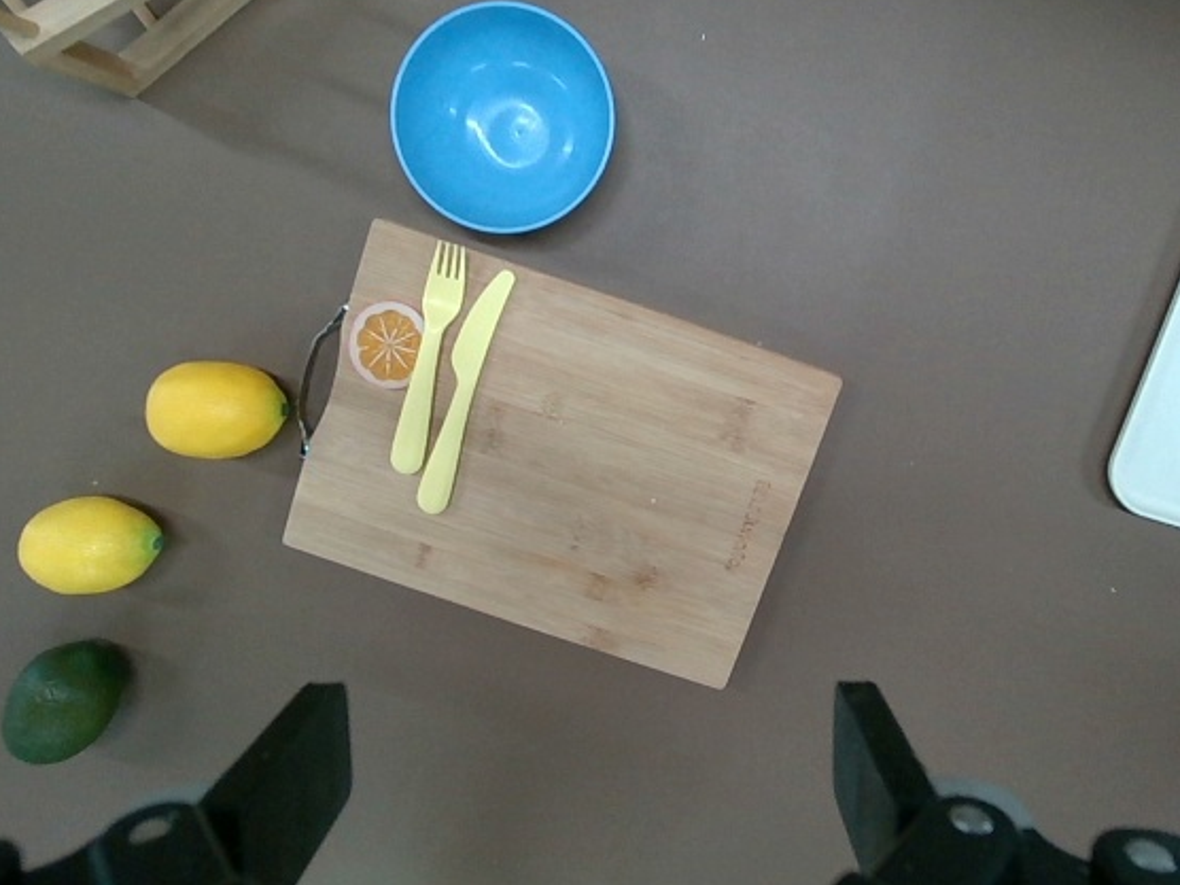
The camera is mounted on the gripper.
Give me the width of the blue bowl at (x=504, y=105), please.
133mm.
